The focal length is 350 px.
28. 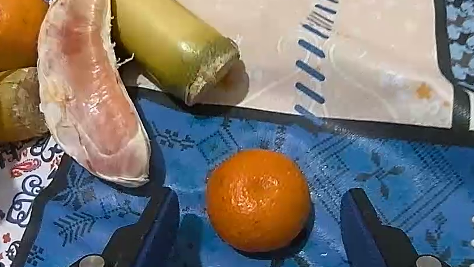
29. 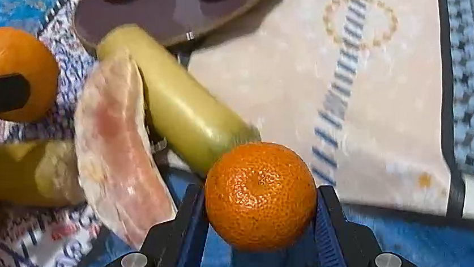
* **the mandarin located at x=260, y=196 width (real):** 1.4 inches.
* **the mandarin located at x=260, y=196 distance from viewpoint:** 4.0 inches.
